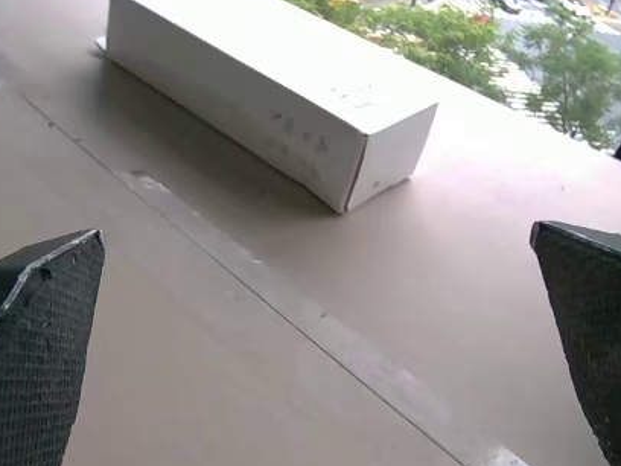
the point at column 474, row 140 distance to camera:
489 mm
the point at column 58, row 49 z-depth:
487 mm
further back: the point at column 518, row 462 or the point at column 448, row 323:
the point at column 448, row 323
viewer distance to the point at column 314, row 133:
385 mm
